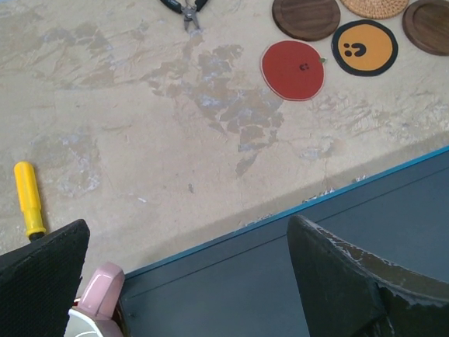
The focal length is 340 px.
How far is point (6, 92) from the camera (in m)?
0.394
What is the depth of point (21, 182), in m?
0.344
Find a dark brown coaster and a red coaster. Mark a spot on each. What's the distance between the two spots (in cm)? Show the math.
Dark brown coaster: at (304, 8), depth ≈ 43.9 cm
Red coaster: at (290, 64), depth ≈ 41.5 cm
Offset in the image plane ≈ 8.6 cm
Depth offset = 43.9 - 41.5 = 2.4 cm
Total distance = √(offset in the image plane² + depth offset²) = √(8.6² + 2.4²) = 8.9 cm
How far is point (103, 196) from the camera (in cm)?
35.7
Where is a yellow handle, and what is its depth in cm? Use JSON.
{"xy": [25, 175], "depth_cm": 34.7}
